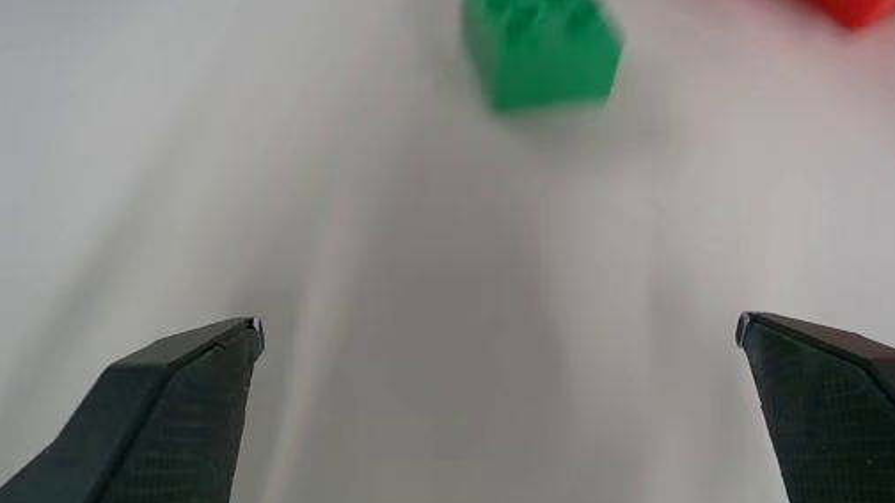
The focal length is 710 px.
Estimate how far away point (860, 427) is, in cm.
7.4
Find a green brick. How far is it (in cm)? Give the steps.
Position in the image: (542, 34)
Edge pixels: (466, 43), (616, 28)
Size in pixels = sqrt((616 - 466)^2 + (43 - 28)^2) = 151 px
Real size ≈ 3.9 cm
Distance = focal length * real size / size in pixels = 710 * 3.9 / 151 = 18.3 cm
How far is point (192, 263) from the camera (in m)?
0.15
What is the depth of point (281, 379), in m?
0.13
